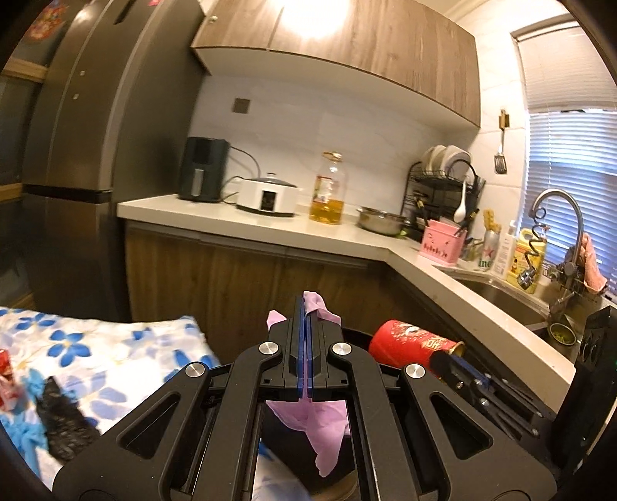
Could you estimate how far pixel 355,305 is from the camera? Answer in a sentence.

The depth of pixel 355,305 is 84.3 cm.

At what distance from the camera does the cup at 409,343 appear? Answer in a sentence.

By my estimate, the cup at 409,343 is 17.8 cm from the camera.

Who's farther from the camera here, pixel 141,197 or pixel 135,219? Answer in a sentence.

Seen from the camera, of pixel 141,197 and pixel 135,219 the further one is pixel 141,197.

